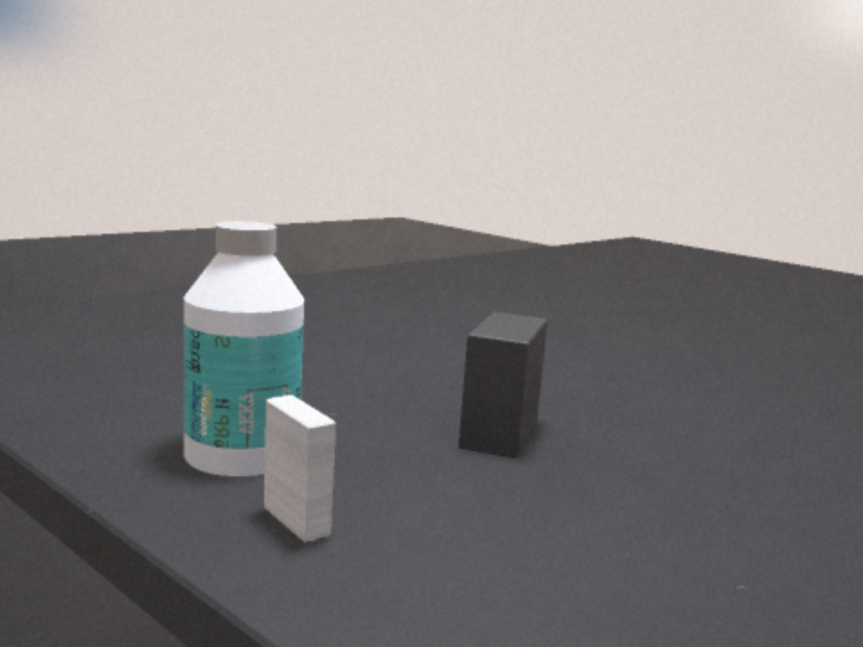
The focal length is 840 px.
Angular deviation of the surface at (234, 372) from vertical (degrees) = 0
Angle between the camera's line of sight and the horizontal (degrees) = 14
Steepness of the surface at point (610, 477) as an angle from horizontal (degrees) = 0
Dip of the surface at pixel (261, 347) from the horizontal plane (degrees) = 90
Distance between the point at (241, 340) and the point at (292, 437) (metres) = 0.07
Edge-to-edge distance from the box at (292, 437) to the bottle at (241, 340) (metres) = 0.03
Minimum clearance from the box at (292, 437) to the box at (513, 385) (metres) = 0.12
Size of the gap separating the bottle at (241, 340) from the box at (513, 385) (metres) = 0.09
